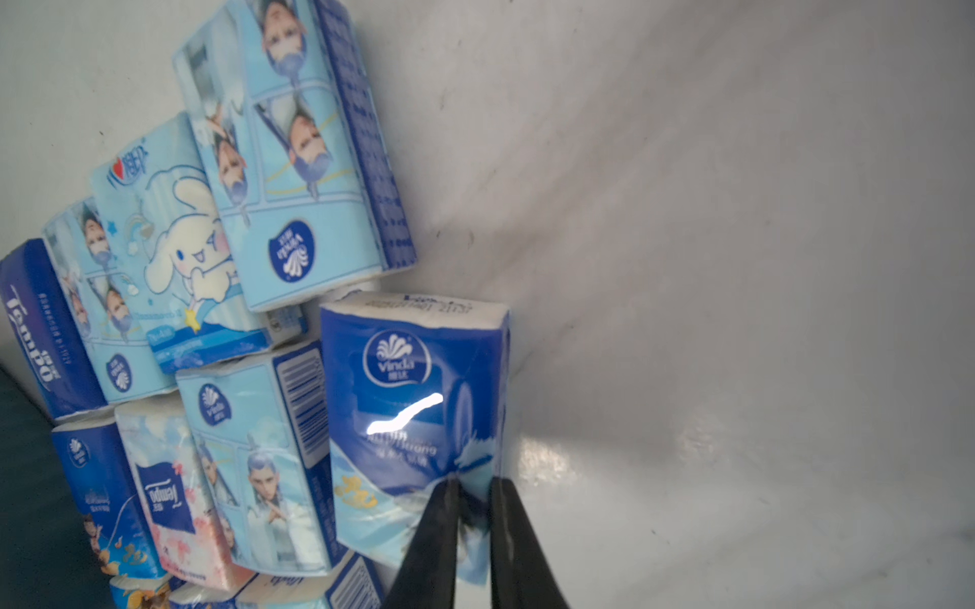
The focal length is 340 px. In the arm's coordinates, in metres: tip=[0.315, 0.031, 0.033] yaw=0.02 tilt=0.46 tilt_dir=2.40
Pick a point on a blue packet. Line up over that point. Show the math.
Blue packet: pixel (272, 79)
Where the gripper would land: (475, 498)
Error right in the image ≈ -0.052 m
Error up in the image ≈ 0.103 m
Image right, in the arm's axes = (cos(yaw), sin(yaw)) = (cos(0.02), sin(0.02)) = (1.000, 0.020)
Image up, in the arm's axes = (-sin(yaw), cos(yaw)) = (-0.020, 1.000)
Move = error right × image right + error up × image up = -0.052 × (1.000, 0.020) + 0.103 × (-0.020, 1.000) = (-0.054, 0.102) m
Goal = tip + move = (0.315, 0.031) + (-0.054, 0.102) = (0.261, 0.133) m
Length of the move = √((-0.054)² + 0.102²) = 0.115 m
Already lined up (within 0.02 m)? 0.115 ≥ 0.02, so no
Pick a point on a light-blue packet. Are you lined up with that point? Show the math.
Light-blue packet: pixel (154, 199)
Where the gripper would land: (475, 498)
Error right in the image ≈ -0.105 m
Error up in the image ≈ 0.077 m
Image right, in the arm's axes = (cos(yaw), sin(yaw)) = (cos(0.02), sin(0.02)) = (1.000, 0.020)
Image up, in the arm's axes = (-sin(yaw), cos(yaw)) = (-0.020, 1.000)
Move = error right × image right + error up × image up = -0.105 × (1.000, 0.020) + 0.077 × (-0.020, 1.000) = (-0.107, 0.075) m
Goal = tip + move = (0.315, 0.031) + (-0.107, 0.075) = (0.208, 0.106) m
Length of the move = √((-0.107)² + 0.075²) = 0.131 m
Lined up (within 0.02 m)? 0.131 ≥ 0.02, so no
